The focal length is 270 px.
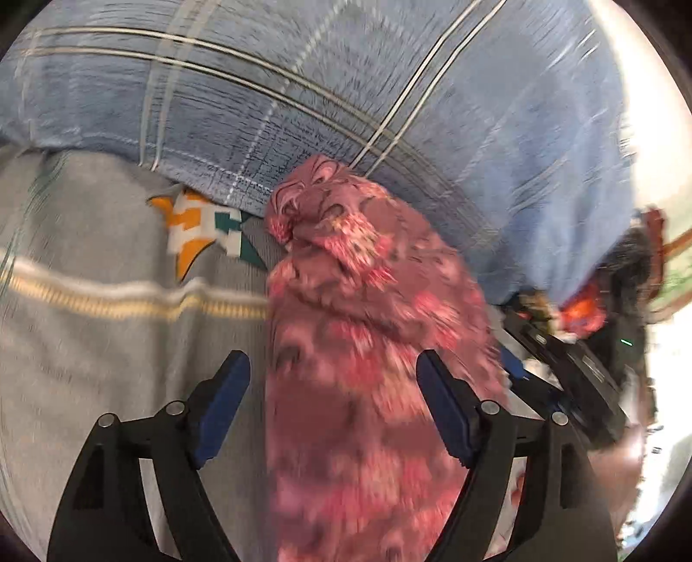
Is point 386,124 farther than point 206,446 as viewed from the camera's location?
Yes

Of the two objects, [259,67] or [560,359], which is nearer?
[259,67]

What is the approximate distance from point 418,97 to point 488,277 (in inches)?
10.86

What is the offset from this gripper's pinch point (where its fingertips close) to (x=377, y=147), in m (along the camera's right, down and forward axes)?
(0.031, -0.145, 0.061)

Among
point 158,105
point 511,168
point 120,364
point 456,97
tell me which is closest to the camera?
point 120,364

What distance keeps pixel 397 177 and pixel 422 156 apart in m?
0.031

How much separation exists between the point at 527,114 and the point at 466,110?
0.259 feet

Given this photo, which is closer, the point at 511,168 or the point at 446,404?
the point at 446,404

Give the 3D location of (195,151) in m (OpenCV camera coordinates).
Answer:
(-0.110, -0.102, 0.162)

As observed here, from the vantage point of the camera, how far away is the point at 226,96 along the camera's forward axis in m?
0.138

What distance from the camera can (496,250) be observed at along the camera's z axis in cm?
31.0

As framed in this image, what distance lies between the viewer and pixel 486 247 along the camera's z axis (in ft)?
0.990

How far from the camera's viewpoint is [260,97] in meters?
0.145

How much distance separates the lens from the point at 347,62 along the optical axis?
0.138 metres

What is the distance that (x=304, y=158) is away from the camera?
7.37 inches

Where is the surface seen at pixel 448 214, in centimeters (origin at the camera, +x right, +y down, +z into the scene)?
(11.3, -7.3, 25.4)

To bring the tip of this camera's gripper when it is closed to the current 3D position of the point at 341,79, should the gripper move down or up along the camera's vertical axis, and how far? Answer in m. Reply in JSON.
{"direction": "up", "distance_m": 0.180}

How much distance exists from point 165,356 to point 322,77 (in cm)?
19.7

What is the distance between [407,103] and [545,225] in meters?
0.276

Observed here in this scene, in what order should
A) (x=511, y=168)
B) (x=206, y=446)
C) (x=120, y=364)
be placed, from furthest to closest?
(x=511, y=168) > (x=120, y=364) > (x=206, y=446)

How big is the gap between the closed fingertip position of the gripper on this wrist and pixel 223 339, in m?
0.063

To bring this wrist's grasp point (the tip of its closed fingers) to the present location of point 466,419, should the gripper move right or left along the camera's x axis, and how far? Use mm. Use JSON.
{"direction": "right", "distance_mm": 39}

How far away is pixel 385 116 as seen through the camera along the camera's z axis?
0.173 m

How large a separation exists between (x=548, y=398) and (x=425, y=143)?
26.5 centimetres

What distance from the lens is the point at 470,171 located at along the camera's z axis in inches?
8.58

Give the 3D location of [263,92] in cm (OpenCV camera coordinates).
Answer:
(-5.3, -13.3, 14.3)

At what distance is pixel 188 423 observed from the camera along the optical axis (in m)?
0.062
